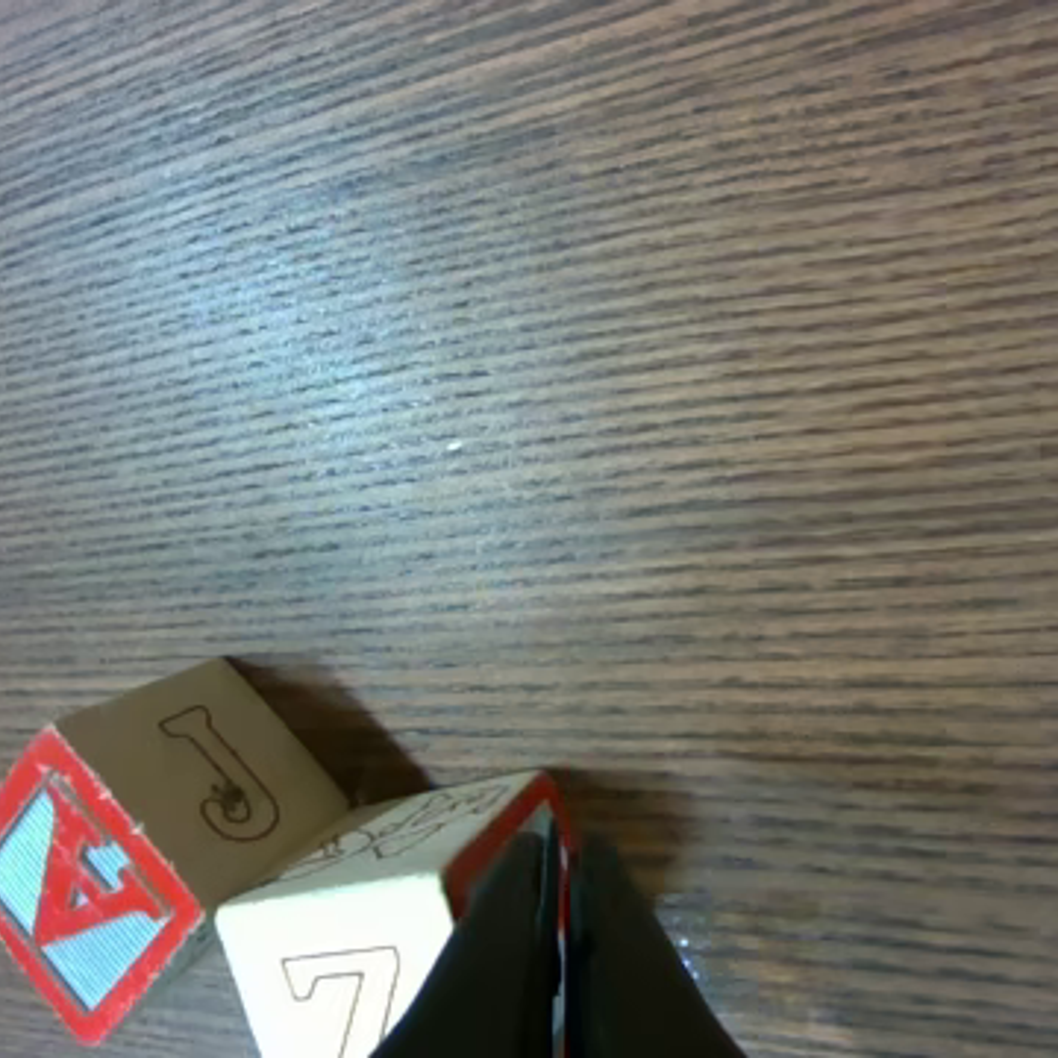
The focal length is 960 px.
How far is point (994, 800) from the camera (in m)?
0.10
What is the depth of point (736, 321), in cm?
10.5
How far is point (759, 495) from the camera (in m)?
0.11
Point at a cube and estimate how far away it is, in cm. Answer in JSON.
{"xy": [168, 794], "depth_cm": 11.0}
